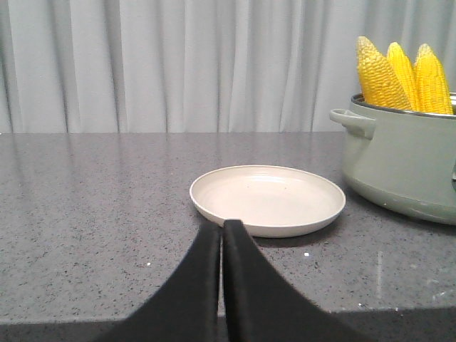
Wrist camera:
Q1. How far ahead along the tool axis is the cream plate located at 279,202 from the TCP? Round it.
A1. 31 centimetres

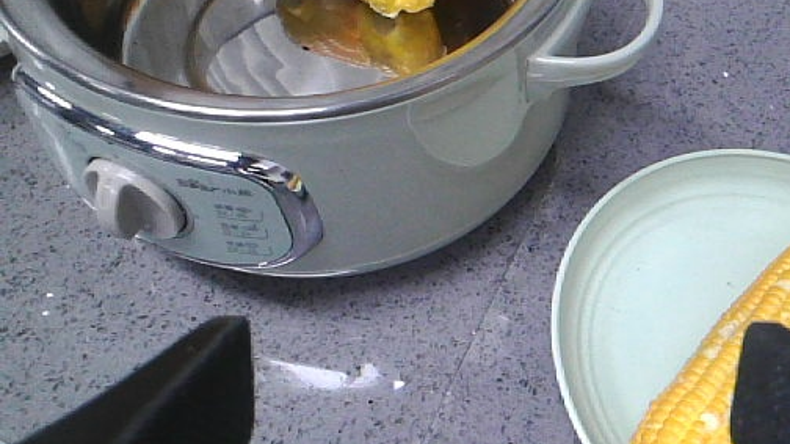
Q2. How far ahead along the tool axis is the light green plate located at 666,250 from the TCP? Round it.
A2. 24 centimetres

